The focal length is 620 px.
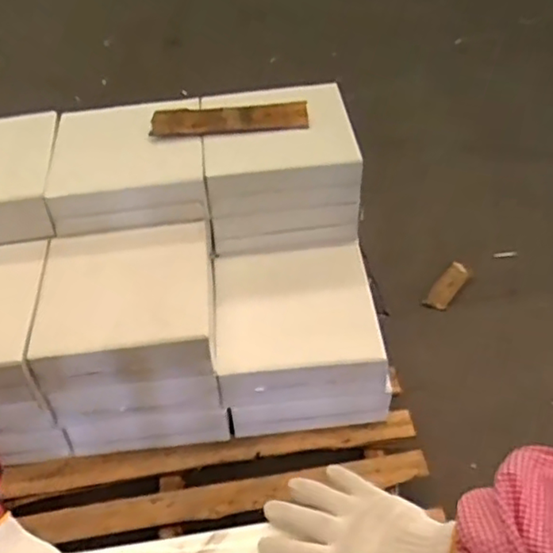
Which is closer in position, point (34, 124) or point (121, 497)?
point (121, 497)

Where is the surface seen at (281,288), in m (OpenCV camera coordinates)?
(0.010, 0.025, 1.350)

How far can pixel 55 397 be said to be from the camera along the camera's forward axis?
1.153 meters

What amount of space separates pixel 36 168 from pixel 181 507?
77.8 cm

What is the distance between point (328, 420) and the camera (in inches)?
50.86

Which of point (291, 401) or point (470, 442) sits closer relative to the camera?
point (291, 401)

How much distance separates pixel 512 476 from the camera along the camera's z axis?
0.467 m

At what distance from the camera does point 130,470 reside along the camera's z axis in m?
1.303

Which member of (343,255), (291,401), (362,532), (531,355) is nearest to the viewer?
(362,532)

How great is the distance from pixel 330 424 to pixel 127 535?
1.461 feet

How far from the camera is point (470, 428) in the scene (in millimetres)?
1444

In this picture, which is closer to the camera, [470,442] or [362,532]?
[362,532]

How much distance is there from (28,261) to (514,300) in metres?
1.265

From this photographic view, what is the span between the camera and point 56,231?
131.5cm

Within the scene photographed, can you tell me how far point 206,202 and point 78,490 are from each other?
640mm

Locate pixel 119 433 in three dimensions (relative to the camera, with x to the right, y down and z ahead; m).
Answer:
(-0.314, 0.312, 1.253)

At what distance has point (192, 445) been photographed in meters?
1.309

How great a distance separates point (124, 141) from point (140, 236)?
0.752 feet

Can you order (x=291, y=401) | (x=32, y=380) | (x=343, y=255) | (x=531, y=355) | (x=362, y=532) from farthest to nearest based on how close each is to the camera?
(x=531, y=355)
(x=343, y=255)
(x=291, y=401)
(x=32, y=380)
(x=362, y=532)

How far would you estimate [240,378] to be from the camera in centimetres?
115.6

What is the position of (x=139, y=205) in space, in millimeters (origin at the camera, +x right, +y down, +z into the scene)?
(-288, -148, 1290)

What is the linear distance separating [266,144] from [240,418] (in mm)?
588

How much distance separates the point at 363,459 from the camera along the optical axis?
1.259m
